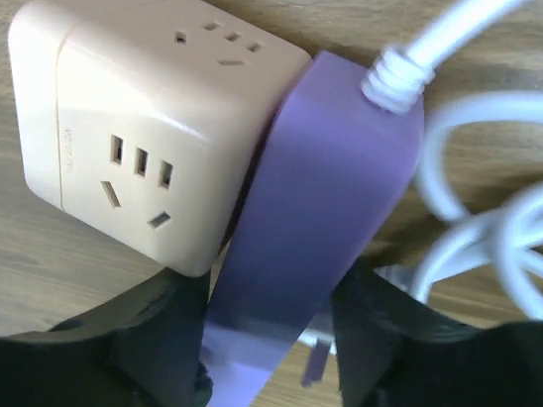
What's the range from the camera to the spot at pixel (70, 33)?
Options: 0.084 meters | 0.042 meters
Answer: 0.084 meters
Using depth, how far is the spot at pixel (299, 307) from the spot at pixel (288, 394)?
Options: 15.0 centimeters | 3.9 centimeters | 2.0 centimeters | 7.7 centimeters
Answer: 15.0 centimeters
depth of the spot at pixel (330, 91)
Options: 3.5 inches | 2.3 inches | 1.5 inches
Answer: 3.5 inches
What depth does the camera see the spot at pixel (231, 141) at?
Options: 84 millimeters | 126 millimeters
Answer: 84 millimeters
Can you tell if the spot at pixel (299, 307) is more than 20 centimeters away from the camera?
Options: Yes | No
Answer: No
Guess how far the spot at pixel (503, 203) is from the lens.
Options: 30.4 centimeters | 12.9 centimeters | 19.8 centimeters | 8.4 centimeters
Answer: 12.9 centimeters
